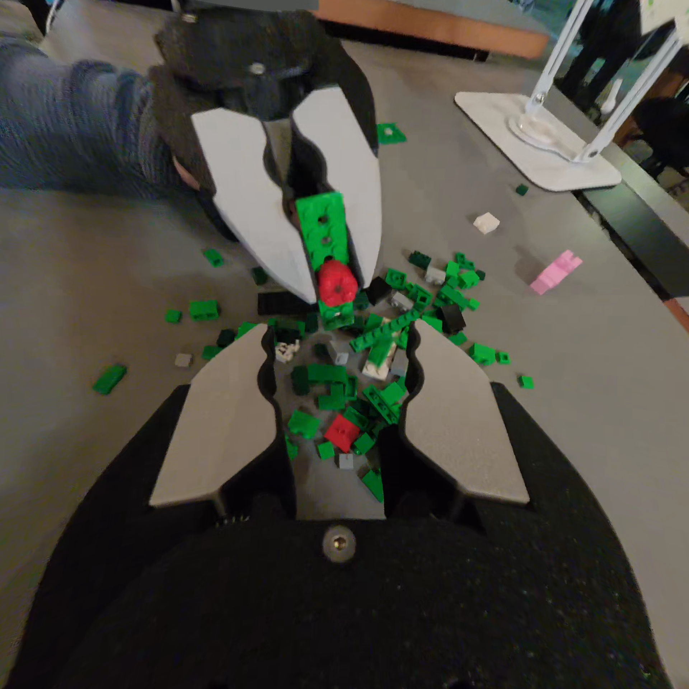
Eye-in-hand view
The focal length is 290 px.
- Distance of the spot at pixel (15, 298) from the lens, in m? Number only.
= 0.174
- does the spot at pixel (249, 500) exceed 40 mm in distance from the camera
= Yes.
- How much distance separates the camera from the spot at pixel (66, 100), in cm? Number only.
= 17.4
